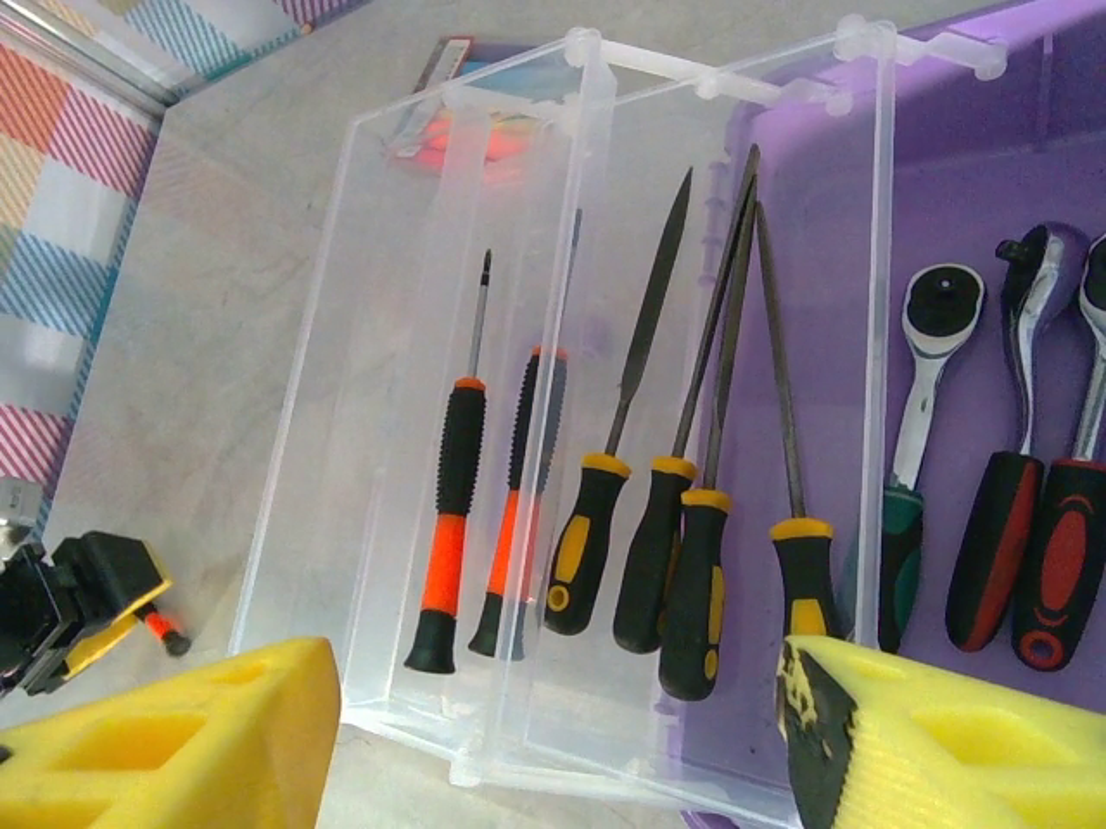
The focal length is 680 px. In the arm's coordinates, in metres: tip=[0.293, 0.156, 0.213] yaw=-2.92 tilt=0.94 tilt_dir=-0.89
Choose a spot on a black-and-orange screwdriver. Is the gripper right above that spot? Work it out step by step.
Black-and-orange screwdriver: at (458, 461)
Where the gripper would land: (832, 668)
Offset right in the image: about -0.087 m
Offset up in the image: about 0.066 m
Image right, in the arm's axes = (cos(yaw), sin(yaw)) = (cos(-2.92), sin(-2.92)) = (-0.976, -0.220)
Image up, in the arm's axes = (-sin(yaw), cos(yaw)) = (0.220, -0.976)
Move = offset right * image right + offset up * image up = -0.087 * (-0.976, -0.220) + 0.066 * (0.220, -0.976) = (0.099, -0.045) m
Target = tip + move = (0.293, 0.156) + (0.099, -0.045) = (0.392, 0.111) m
Length of the move = sqrt(0.099^2 + (-0.045)^2) = 0.109 m
Lined up (within 0.02 m)? 0.109 >= 0.02, so no
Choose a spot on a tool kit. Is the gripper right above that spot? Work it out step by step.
Tool kit: at (766, 320)
Where the gripper would land: (832, 668)
Offset right in the image: about 0.008 m, ignoring height (the point only appears left of the landing spot because of the viewpoint)
Offset up in the image: about 0.111 m
Image right, in the arm's axes = (cos(yaw), sin(yaw)) = (cos(-2.92), sin(-2.92)) = (-0.976, -0.220)
Image up, in the arm's axes = (-sin(yaw), cos(yaw)) = (0.220, -0.976)
Move = offset right * image right + offset up * image up = 0.008 * (-0.976, -0.220) + 0.111 * (0.220, -0.976) = (0.017, -0.110) m
Target = tip + move = (0.293, 0.156) + (0.017, -0.110) = (0.310, 0.046) m
Length of the move = sqrt(0.017^2 + (-0.110)^2) = 0.111 m
Lined up (within 0.02 m)? 0.111 >= 0.02, so no
